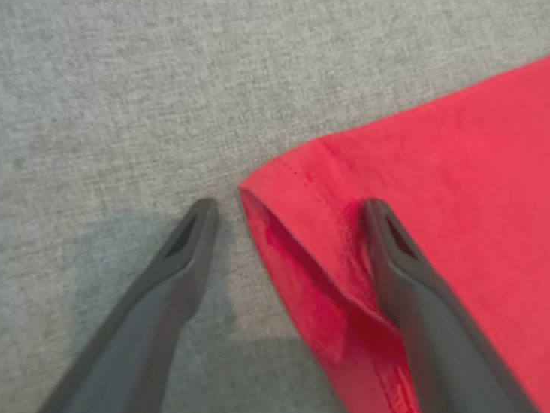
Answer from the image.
1. At what distance from the camera does point (192, 331) appear, in centimetres?
Estimated at 9.0 cm.
2. distance from camera to point (58, 232), in centimetres?
That's 8.4 cm.
3. Distance of point (484, 286) from the lens, in centimetres?
About 10.6 cm.
4. Can you tell how far point (135, 270) is from the camera, in centimetres?
I'd estimate 8.8 cm.
5. What distance separates point (3, 171) from the camera, in centimetres?
8.2 cm.
6. Depth of point (451, 320) from the viewer, in centimetres?
I'd say 6.9 cm.
